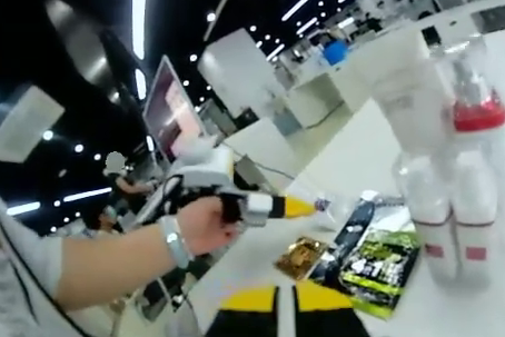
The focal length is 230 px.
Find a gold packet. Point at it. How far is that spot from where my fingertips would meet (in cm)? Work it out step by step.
Where the fingertips would meet: pixel (307, 277), depth ≈ 12.8 cm
Gold packet: pixel (299, 258), depth ≈ 30.8 cm
Forward = object depth - fingertip depth = 30.8 - 12.8 = 18.0 cm
Right of the fingertips ≈ 0.5 cm
Down from the fingertips ≈ 5.0 cm
Straight-line distance = sqrt(forward^2 + right^2 + down^2) = sqrt(18.0^2 + 0.5^2 + 5.0^2) = 18.7 cm
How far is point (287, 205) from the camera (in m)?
0.304
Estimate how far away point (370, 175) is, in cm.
36.4
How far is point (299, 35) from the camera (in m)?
4.490
